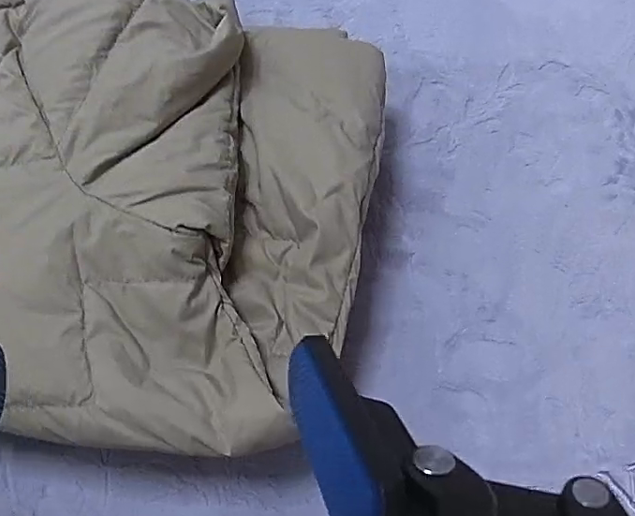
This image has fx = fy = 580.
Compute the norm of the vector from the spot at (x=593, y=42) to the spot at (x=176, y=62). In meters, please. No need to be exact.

Around 0.29 m, point to point.

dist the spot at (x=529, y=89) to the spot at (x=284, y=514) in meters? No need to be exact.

Roughly 0.29 m.

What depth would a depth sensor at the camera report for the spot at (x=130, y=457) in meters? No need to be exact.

Depth: 0.29 m.

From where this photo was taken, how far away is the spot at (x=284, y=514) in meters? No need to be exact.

Looks like 0.28 m.

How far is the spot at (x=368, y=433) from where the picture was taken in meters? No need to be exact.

Its depth is about 0.10 m.

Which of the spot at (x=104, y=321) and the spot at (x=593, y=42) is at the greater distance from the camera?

The spot at (x=593, y=42) is farther.

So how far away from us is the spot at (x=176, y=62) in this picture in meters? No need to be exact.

Looks like 0.27 m.

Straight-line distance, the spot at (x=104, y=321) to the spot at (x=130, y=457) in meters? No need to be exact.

It comes to 0.09 m.

